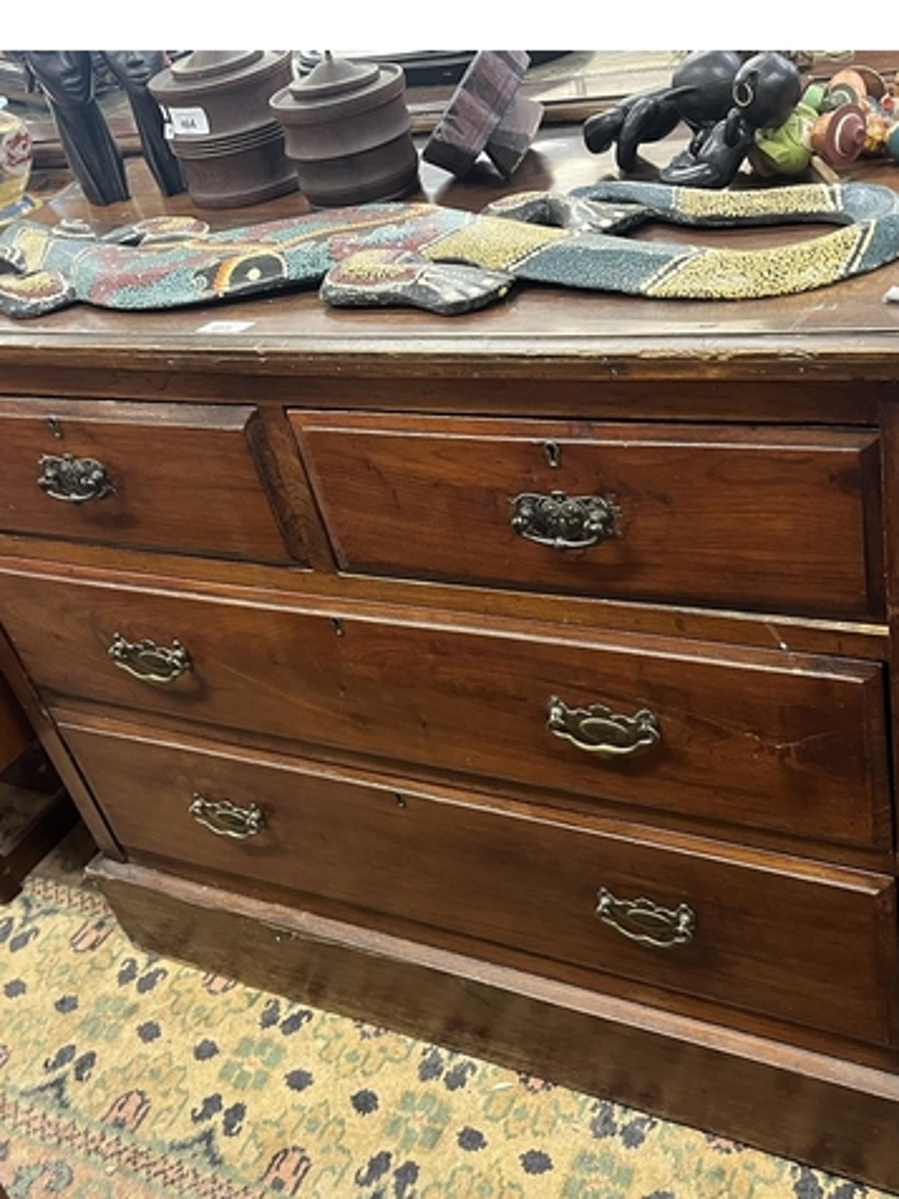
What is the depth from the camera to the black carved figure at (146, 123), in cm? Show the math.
Edges: (121, 50), (180, 194)
Actual size across the view ~ 16.1 cm
Apparent size = sqrt((180 - 121)**2 + (194 - 50)**2) = 156 px
Focal length ~ 1240 px
Distance = focal length * actual size / apparent size = 1240 * 16.1 / 156 = 128.0 cm
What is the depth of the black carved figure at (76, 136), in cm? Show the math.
Edges: (53, 50), (122, 202)
Actual size across the view ~ 17.2 cm
Apparent size = sqrt((122 - 53)**2 + (202 - 50)**2) = 167 px
Distance = focal length * actual size / apparent size = 1240 * 17.2 / 167 = 127.7 cm
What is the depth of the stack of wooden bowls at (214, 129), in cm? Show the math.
Edges: (221, 50), (221, 209)
Actual size across the view ~ 15.1 cm
Apparent size = 209 - 50 = 159 px
Distance = focal length * actual size / apparent size = 1240 * 15.1 / 159 = 117.8 cm
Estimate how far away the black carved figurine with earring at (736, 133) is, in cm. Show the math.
Edges: (786, 54), (688, 187)
Actual size across the view ~ 12.3 cm
Apparent size = sqrt((786 - 688)**2 + (187 - 54)**2) = 165 px
Distance = focal length * actual size / apparent size = 1240 * 12.3 / 165 = 92.4 cm
